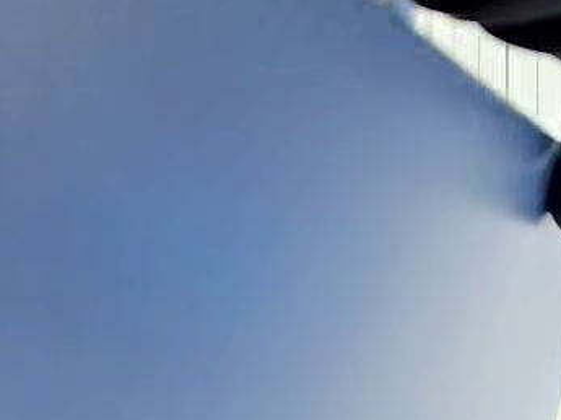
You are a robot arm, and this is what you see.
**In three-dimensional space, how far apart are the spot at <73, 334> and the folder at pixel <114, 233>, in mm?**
20 mm

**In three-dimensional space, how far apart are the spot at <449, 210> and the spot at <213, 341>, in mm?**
102 mm

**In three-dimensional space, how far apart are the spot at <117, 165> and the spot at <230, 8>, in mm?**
43 mm

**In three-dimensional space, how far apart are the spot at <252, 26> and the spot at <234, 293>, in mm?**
62 mm

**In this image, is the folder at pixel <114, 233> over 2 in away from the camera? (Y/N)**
Y

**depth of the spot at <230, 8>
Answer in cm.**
10.6 cm

